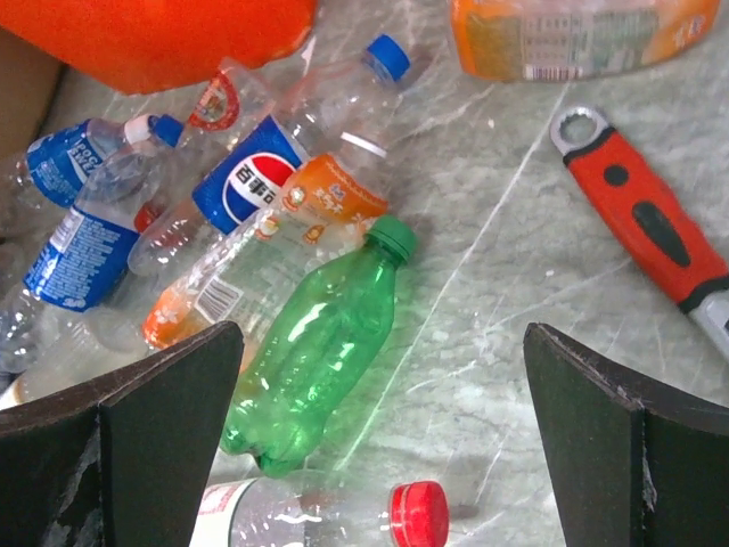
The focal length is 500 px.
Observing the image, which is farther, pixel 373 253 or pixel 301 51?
pixel 301 51

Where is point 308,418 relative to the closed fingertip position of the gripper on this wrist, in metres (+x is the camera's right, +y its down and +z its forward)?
(-0.036, 0.061, 0.124)

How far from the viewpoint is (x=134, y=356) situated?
38.3cm

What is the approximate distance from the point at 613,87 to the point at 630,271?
0.116 metres

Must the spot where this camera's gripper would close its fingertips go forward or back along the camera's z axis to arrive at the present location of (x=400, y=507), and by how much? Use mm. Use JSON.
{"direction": "forward", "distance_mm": 86}

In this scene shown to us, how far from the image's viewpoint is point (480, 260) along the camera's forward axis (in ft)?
0.972

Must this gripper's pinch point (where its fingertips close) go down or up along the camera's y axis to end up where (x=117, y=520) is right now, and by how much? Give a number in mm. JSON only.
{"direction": "down", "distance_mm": 25}

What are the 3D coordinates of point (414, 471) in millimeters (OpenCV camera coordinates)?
(29, 114, 283)

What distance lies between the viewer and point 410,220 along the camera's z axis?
0.326 meters

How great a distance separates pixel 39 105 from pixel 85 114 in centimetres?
5.8

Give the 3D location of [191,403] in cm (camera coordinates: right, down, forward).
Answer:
(-4.0, 3.0, 11.8)

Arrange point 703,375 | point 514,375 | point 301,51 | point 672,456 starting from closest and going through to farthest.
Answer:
point 672,456, point 703,375, point 514,375, point 301,51

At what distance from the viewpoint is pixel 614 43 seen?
0.833 ft

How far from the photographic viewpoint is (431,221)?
1.044 feet

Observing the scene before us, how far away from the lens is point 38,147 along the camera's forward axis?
0.433 m

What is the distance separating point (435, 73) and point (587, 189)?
14.4 cm

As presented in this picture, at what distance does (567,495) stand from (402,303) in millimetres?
207

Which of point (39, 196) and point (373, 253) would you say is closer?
point (373, 253)

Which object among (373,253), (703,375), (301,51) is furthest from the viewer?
(301,51)

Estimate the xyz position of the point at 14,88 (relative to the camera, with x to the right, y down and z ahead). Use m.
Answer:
(-0.348, -0.185, 0.515)

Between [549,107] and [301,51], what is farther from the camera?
[301,51]

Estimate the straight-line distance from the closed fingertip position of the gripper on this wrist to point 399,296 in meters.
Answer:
0.166

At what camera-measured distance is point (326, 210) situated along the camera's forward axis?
295mm

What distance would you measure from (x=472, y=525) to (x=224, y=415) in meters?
0.183

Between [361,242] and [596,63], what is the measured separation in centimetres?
17.2

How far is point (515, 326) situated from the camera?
0.277 metres

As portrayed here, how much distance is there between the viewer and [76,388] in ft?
0.319
